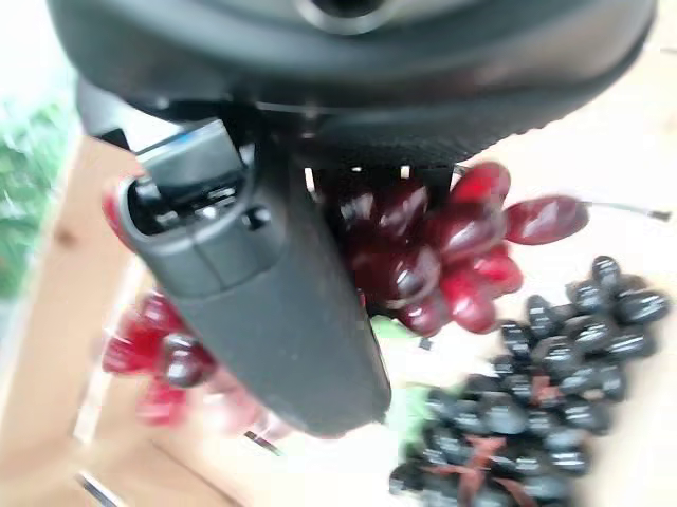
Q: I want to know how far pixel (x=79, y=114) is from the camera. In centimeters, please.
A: 5.4 cm
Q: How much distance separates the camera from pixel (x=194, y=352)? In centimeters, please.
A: 11.2 cm
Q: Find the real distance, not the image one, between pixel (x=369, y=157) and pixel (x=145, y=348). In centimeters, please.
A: 12.2 cm
